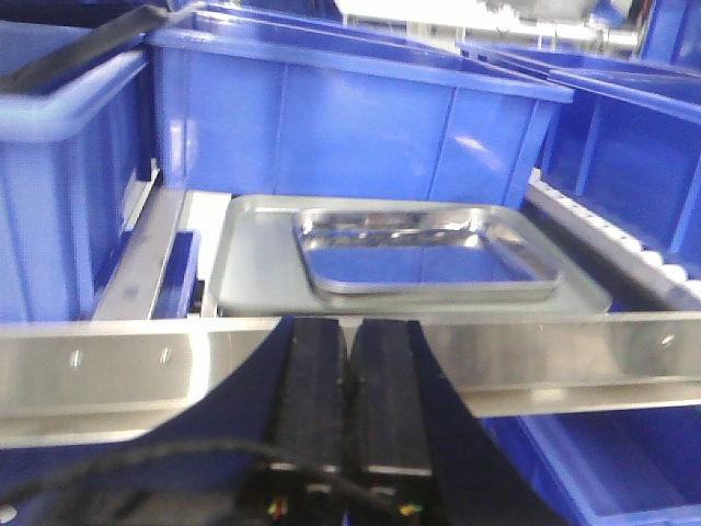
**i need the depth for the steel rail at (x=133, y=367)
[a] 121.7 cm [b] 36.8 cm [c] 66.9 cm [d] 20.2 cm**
[b]

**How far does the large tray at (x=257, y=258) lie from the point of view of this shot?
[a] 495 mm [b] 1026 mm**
[a]

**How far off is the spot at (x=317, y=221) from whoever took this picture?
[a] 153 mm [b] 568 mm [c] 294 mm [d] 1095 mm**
[b]

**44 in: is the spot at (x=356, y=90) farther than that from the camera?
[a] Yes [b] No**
[b]

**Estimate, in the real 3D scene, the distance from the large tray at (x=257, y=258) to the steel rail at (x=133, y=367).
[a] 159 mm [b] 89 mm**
[a]

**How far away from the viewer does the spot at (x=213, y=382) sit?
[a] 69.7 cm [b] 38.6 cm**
[b]

